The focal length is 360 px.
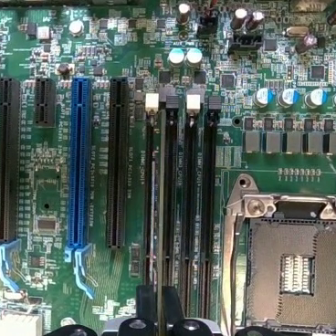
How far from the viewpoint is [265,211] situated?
0.19 meters

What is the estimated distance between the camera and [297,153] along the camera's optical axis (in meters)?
0.20

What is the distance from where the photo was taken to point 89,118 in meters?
0.19

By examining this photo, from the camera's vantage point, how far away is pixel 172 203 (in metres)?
0.19

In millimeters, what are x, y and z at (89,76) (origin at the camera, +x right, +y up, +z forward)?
(-43, 50, 195)

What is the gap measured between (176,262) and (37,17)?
6.16 inches

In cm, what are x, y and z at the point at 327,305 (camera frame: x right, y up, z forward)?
(8.2, -7.2, 19.7)

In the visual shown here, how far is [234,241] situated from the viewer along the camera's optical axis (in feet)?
0.64

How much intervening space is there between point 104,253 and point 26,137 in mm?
78

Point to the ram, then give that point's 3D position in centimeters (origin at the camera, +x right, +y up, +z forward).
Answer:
(161,211), at (-0.4, -2.3, 19.3)

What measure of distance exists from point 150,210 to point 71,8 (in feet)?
0.40

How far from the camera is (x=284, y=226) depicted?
7.72 inches

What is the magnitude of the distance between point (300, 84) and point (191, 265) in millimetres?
112

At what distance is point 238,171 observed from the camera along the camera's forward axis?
0.20m

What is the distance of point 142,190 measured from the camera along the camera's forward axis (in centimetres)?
19.6
